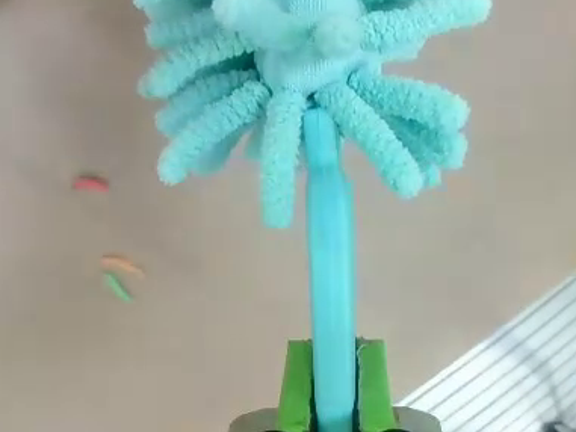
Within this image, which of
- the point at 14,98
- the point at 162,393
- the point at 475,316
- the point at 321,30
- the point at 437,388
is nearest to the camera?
the point at 321,30

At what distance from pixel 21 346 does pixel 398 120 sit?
34.4cm

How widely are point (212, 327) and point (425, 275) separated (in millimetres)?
176

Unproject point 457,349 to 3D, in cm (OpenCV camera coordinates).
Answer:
(15.0, 11.9, 46.3)

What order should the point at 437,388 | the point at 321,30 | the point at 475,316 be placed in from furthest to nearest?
the point at 437,388
the point at 475,316
the point at 321,30

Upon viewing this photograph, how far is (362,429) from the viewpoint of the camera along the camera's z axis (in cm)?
10.9

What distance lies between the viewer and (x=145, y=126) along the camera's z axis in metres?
0.35

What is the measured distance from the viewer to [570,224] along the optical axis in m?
0.47

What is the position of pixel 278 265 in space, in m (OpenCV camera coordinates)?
(-0.007, 0.036, 0.401)

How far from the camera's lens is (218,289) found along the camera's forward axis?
15.45 inches

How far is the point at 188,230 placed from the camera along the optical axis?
0.38 meters

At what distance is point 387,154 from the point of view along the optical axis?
0.12 meters

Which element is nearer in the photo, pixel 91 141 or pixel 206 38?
pixel 206 38

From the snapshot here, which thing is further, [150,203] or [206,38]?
[150,203]

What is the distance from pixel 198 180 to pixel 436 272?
0.679 feet

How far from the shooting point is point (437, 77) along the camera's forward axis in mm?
398

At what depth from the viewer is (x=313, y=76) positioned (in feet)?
0.38

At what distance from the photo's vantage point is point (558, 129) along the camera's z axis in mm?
439

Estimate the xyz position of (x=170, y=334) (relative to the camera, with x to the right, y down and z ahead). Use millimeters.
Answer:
(-87, 86, 391)

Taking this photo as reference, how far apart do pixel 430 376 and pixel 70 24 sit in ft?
1.32

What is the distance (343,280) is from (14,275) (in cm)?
31.2

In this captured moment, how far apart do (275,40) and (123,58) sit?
0.26 meters

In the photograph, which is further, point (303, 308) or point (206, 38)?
point (303, 308)
